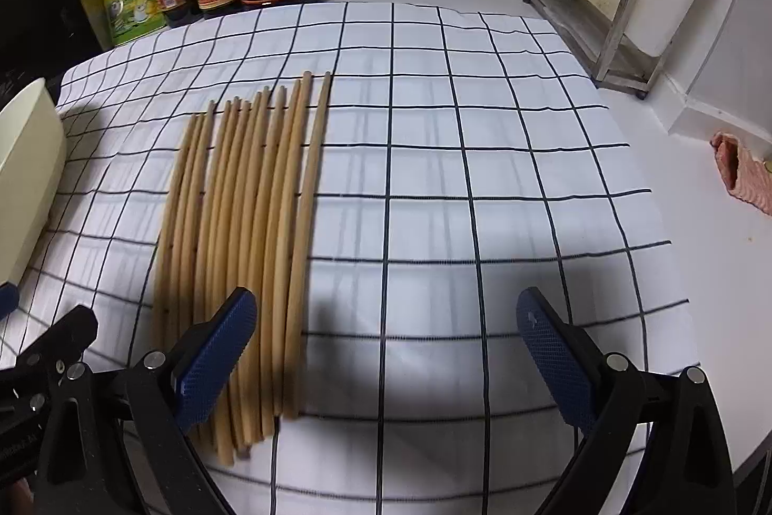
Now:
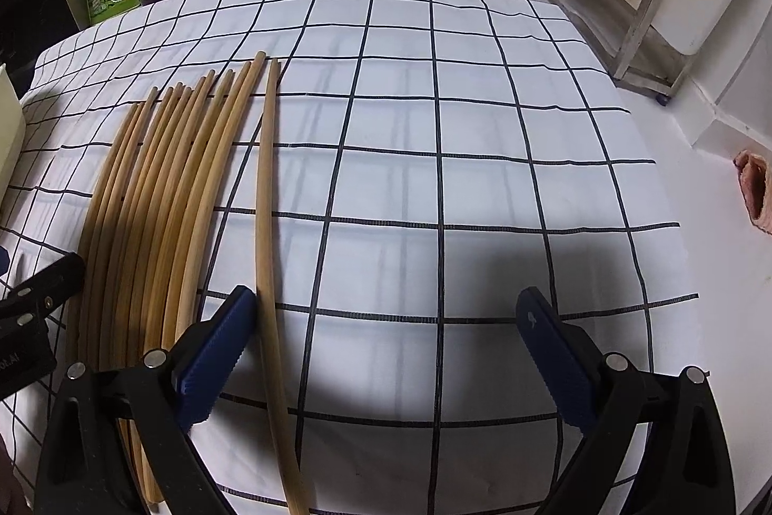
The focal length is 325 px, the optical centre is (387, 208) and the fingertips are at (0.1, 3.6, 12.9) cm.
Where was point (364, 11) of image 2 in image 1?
[388, 35]
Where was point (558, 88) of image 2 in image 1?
[550, 93]
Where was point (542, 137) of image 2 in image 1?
[538, 132]
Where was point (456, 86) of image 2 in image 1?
[470, 96]
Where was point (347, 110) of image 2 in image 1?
[389, 117]
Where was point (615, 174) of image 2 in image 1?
[597, 156]
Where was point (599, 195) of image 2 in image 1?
[584, 172]
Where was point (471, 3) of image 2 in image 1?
[474, 24]
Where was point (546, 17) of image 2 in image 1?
[537, 32]
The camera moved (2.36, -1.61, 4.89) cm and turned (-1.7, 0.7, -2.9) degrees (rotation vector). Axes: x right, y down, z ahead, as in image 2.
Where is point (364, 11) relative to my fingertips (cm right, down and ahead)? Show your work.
Match in image 1: (388, 35)
Lens distortion: too large to triangulate
Depth by eye: about 21.6 cm
Right of the camera: about -1.7 cm
Down from the camera: about -15.2 cm
From the fingertips = (right, down, depth) - fingertips = (-1.7, -15.2, 21.6) - (0.1, 3.6, 12.9) = (-1.8, -18.8, 8.7) cm
Between the fingers? no
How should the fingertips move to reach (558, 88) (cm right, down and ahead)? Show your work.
Match in image 1: (550, 93)
Lens distortion: too large to triangulate
Depth by eye: about 17.3 cm
Right of the camera: about 10.8 cm
Down from the camera: about -7.6 cm
From the fingertips = (right, down, depth) - fingertips = (10.8, -7.6, 17.3) - (0.1, 3.6, 12.9) = (10.7, -11.2, 4.4) cm
Between the fingers? no
